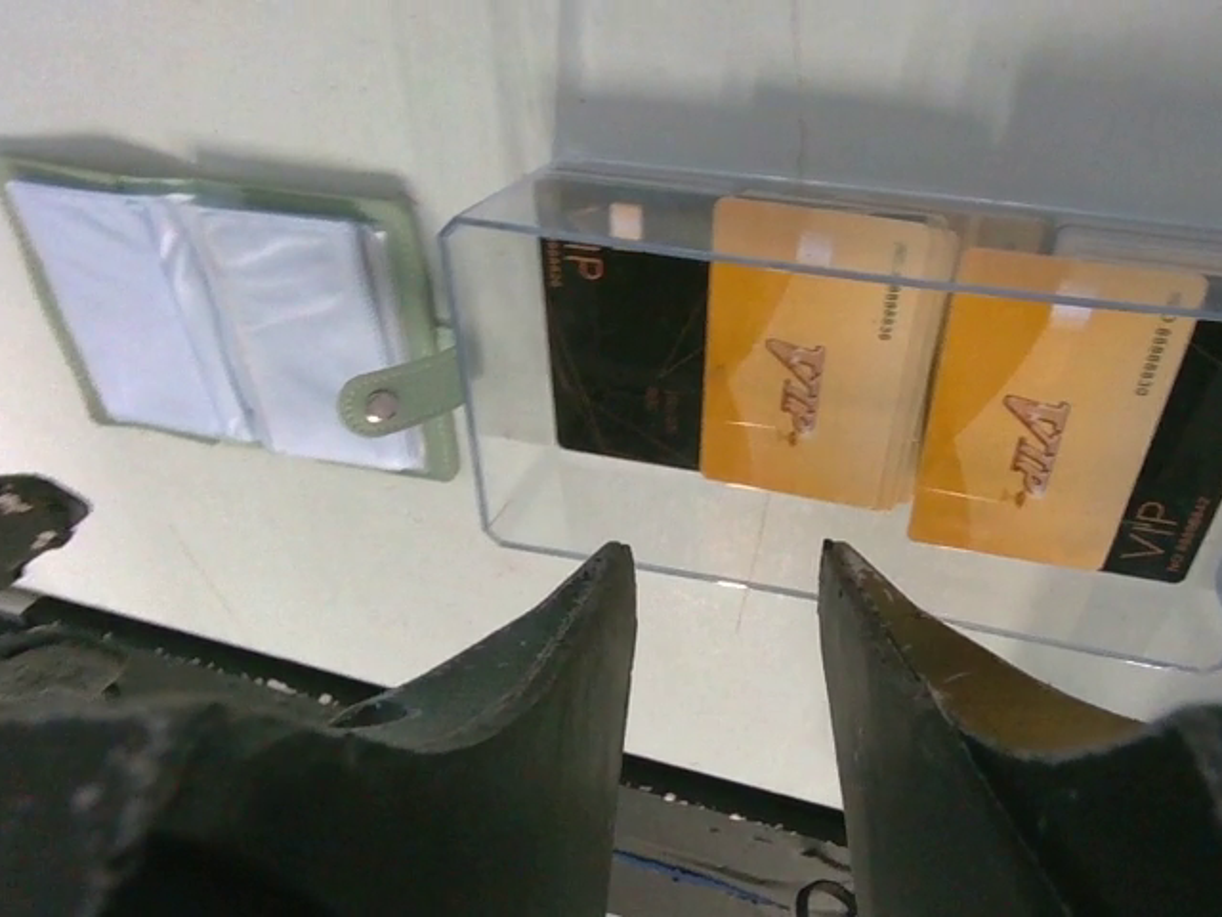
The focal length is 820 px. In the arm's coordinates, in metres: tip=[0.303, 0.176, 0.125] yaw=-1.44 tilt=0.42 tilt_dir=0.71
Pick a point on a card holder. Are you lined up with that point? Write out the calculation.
Card holder: at (235, 306)
Going straight down, the gripper lands at: (805, 360)
Gap right in the picture ~ -0.193 m
Gap up in the picture ~ -0.004 m
Picture right, in the arm's axes = (cos(yaw), sin(yaw)) = (cos(-1.44), sin(-1.44)) = (0.130, -0.991)
Picture up, in the arm's axes = (-sin(yaw), cos(yaw)) = (0.991, 0.130)
Move = gap right * picture right + gap up * picture up = -0.193 * (0.130, -0.991) + (-0.004) * (0.991, 0.130) = (-0.029, 0.191) m
Goal = tip + move = (0.303, 0.176) + (-0.029, 0.191) = (0.274, 0.367) m
Length of the move = sqrt((-0.029)**2 + 0.191**2) = 0.193 m
Lined up (within 0.02 m)? 0.193 >= 0.02, so no
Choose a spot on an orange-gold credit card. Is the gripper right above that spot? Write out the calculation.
Orange-gold credit card: at (1056, 373)
Going straight down, the gripper lands at: (805, 360)
Gap right in the picture ~ 0.064 m
Gap up in the picture ~ 0.008 m
Picture right, in the arm's axes = (cos(yaw), sin(yaw)) = (cos(-1.44), sin(-1.44)) = (0.130, -0.991)
Picture up, in the arm's axes = (-sin(yaw), cos(yaw)) = (0.991, 0.130)
Move = gap right * picture right + gap up * picture up = 0.064 * (0.130, -0.991) + 0.008 * (0.991, 0.130) = (0.016, -0.062) m
Goal = tip + move = (0.303, 0.176) + (0.016, -0.062) = (0.319, 0.114) m
Length of the move = sqrt(0.016**2 + (-0.062)**2) = 0.064 m
Lined up (within 0.02 m)? 0.064 >= 0.02, so no
